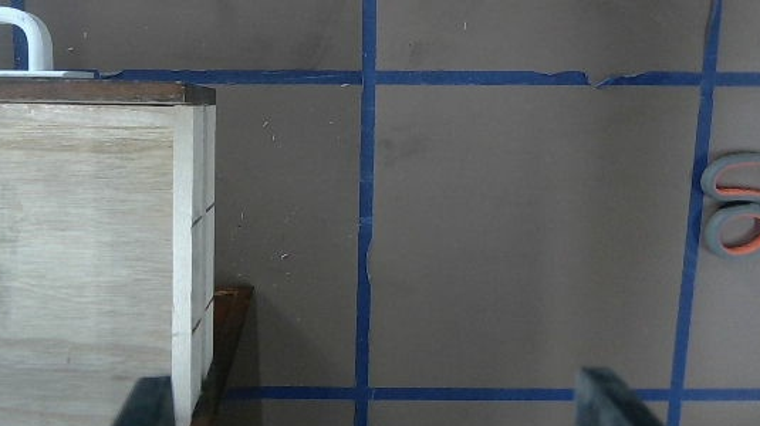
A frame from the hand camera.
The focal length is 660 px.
Up or down from the gripper's aim in the wrist cam: how far to the white handle?
A. down 100 millimeters
B. up 100 millimeters
-> B
What's the lateral misalignment of the white handle relative to the jaws?
A. left 151 millimeters
B. right 151 millimeters
-> A
Relative to the hand, does the scissors @ (752, 203) fall on the left or right?
A. right
B. left
-> A
how far forward must the claw go to be level with the white handle
A. 162 millimeters
B. 113 millimeters
-> A
Along the line the hand is pointing, how far ahead of the fingertips does the scissors @ (752, 203) lie?
A. 313 millimeters
B. 460 millimeters
-> A
